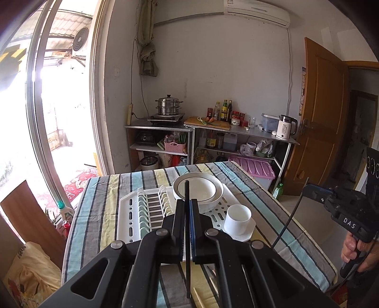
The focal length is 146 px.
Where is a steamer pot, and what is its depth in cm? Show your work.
Position in the image: (169, 108)
Edges: (157, 104), (180, 104)
Size in the image = 180 − 157 = 23 px
Actual size ≈ 23.9 cm
Distance from the camera = focal length × actual size / size in the image = 146 × 23.9 / 23 = 151.7 cm
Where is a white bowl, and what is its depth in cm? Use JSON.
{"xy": [198, 192], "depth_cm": 46.2}
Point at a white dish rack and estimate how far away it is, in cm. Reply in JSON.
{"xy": [129, 213], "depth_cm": 42.1}
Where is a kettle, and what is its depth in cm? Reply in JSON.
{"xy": [285, 127], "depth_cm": 113.8}
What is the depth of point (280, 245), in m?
0.323
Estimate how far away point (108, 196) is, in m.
0.481
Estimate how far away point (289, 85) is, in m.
1.270
